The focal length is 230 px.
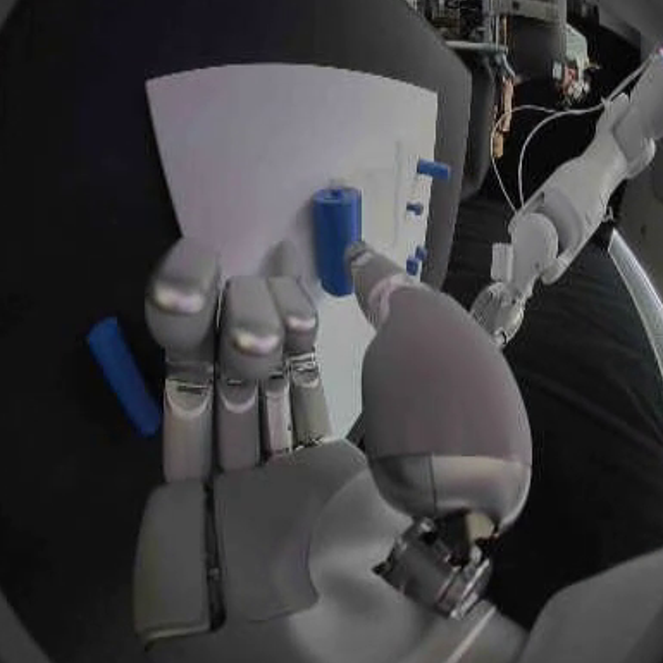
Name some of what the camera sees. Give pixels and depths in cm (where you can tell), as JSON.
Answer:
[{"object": "blue bar", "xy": [123, 374]}, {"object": "cylinder", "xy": [334, 236], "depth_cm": 14.0}]

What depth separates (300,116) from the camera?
0.11 m

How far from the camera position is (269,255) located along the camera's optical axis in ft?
0.44

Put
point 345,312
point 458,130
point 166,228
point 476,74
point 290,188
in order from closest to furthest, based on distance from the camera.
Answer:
point 166,228, point 290,188, point 345,312, point 458,130, point 476,74

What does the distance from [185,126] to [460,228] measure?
86.11 inches

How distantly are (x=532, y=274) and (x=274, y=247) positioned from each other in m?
0.39

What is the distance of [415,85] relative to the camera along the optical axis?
0.675ft

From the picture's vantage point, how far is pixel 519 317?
33.3cm

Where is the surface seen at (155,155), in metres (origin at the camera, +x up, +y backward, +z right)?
(0.058, -0.069, -0.074)

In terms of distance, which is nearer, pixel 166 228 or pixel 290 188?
pixel 166 228

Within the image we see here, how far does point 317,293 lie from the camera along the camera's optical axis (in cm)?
18.2

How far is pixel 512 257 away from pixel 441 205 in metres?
0.18

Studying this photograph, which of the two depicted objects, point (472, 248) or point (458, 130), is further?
point (472, 248)

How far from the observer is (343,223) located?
0.14m

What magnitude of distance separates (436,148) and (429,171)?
0.12 metres

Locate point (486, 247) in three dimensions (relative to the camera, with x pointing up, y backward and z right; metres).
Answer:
(0.519, -1.556, 1.241)

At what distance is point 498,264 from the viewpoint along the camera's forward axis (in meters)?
0.32

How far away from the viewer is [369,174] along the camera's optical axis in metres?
0.18
